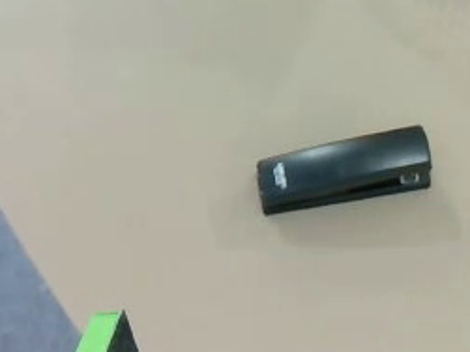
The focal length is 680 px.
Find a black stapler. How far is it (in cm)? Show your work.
Pixel: (386, 163)
Edges: (260, 184), (429, 155)
Size in the image = √((429 − 260)² + (184 − 155)²) = 171 px
Actual size ≈ 11.2 cm
Distance from the camera = focal length × actual size / size in the image = 680 × 11.2 / 171 = 44.5 cm
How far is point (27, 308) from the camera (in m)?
1.341
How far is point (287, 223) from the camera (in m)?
0.467
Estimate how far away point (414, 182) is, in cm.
46.0
